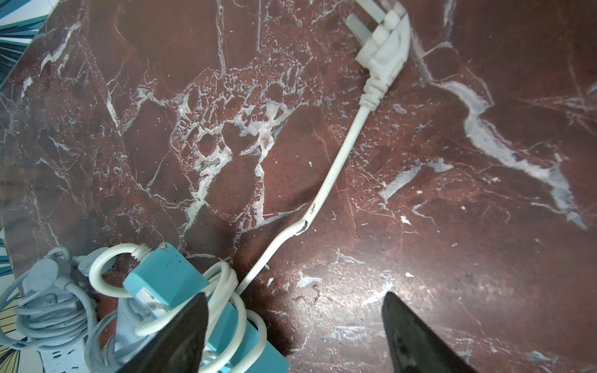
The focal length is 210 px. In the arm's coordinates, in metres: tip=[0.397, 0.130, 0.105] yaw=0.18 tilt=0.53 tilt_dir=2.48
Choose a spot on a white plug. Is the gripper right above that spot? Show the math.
White plug: pixel (384, 55)
Spot straight below the gripper: (333, 239)
Gap right in the image ≈ 0.034 m
Gap up in the image ≈ 0.126 m
Image right, in the arm's axes = (cos(yaw), sin(yaw)) = (cos(0.18), sin(0.18)) = (0.984, 0.179)
Image up, in the arm's axes = (-sin(yaw), cos(yaw)) = (-0.179, 0.984)
Move = gap right × image right + gap up × image up = 0.034 × (0.984, 0.179) + 0.126 × (-0.179, 0.984) = (0.011, 0.130) m
Goal = tip + move = (0.397, 0.130) + (0.011, 0.130) = (0.408, 0.260) m
Distance to move = √(0.011² + 0.130²) = 0.130 m
Lined up (within 0.02 m)? 0.130 ≥ 0.02, so no
